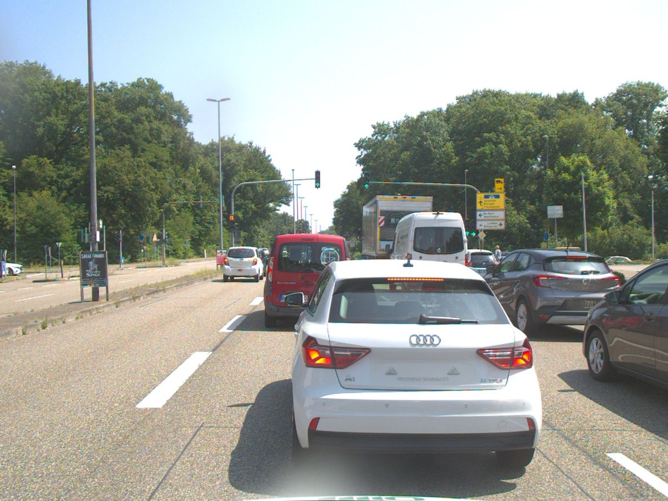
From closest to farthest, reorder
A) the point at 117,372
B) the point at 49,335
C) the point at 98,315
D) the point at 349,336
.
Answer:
the point at 349,336 < the point at 117,372 < the point at 49,335 < the point at 98,315

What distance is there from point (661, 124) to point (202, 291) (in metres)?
18.1

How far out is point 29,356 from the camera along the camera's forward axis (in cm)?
939

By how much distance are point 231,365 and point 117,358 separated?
5.77ft

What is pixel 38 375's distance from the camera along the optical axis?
26.4ft

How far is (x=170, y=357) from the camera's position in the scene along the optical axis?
30.8 ft

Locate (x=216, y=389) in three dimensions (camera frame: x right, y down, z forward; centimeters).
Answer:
(-127, 144, 731)

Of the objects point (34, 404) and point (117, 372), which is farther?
point (117, 372)

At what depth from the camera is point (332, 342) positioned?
4.34 meters

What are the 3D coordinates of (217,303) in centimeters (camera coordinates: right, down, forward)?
(-325, 141, 1875)

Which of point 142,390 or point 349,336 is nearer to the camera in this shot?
point 349,336

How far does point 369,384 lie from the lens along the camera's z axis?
424 centimetres

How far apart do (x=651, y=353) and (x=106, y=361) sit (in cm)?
669

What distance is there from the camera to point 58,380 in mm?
7711

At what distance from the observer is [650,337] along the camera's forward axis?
275 inches

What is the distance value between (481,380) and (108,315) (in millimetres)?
12377

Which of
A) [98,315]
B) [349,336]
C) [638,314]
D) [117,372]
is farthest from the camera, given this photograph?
[98,315]

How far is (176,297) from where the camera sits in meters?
20.4

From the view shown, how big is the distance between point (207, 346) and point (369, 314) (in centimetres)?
642

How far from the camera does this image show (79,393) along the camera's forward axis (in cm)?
699

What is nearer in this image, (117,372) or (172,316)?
(117,372)

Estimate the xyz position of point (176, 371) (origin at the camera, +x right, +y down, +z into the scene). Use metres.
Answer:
(-1.93, 1.41, 8.27)

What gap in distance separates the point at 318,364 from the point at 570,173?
46.7m
